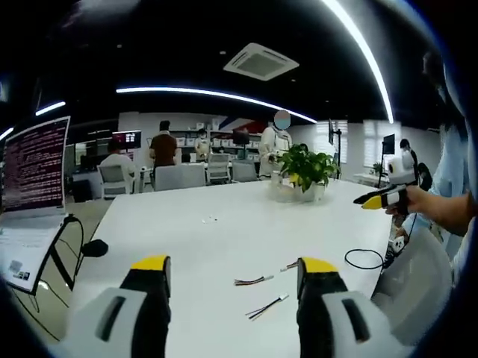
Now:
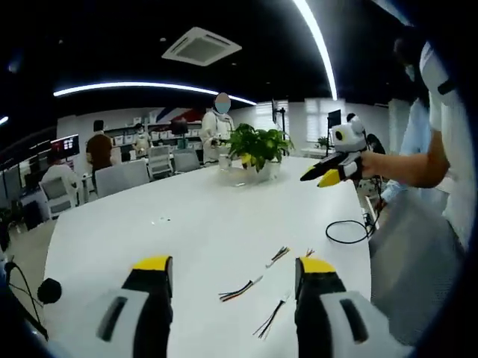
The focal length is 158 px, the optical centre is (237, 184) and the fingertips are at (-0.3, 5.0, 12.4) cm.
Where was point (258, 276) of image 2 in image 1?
[270, 275]
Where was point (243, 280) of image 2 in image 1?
[258, 274]
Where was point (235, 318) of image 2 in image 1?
[241, 300]
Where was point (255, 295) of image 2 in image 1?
[262, 288]
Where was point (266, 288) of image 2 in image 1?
[273, 285]
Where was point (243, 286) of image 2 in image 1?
[255, 278]
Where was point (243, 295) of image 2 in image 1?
[254, 285]
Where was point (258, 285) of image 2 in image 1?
[268, 281]
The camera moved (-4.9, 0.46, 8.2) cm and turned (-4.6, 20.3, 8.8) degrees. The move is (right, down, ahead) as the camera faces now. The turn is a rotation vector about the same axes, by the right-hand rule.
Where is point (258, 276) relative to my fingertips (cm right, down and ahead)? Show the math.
In image 1: (270, 275)
Lens distortion: too large to triangulate
Depth by eye ≈ 26.3 cm
Right of the camera ≈ 4.1 cm
Down from the camera ≈ 17.4 cm
From the fingertips = (right, down, depth) − fingertips = (4.1, 17.4, 26.3) − (-0.3, 5.0, 12.4) = (4.4, 12.4, 13.9) cm
Is that point where the fingertips would close? no
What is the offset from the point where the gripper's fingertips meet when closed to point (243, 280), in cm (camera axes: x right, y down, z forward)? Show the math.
In image 1: (258, 274)
Lens distortion: too large to triangulate
Depth by eye ≈ 25.5 cm
Right of the camera ≈ 1.2 cm
Down from the camera ≈ 17.7 cm
From the fingertips = (right, down, depth) − fingertips = (1.2, 17.7, 25.5) − (-0.3, 5.0, 12.4) = (1.5, 12.7, 13.1) cm
Is that point where the fingertips would close? no
